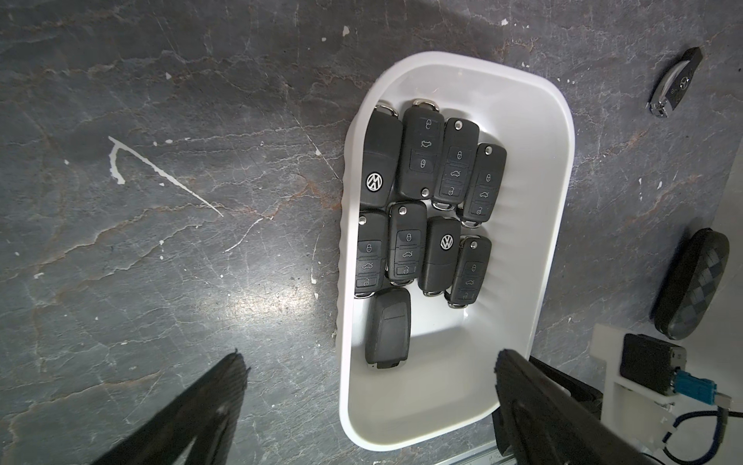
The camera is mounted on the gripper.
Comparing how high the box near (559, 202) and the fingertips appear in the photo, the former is higher.
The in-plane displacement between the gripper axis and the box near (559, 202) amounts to 5 inches to the right and 1 inch up.
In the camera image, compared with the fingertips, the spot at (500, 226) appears higher.
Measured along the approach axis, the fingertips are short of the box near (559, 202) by 4 inches.
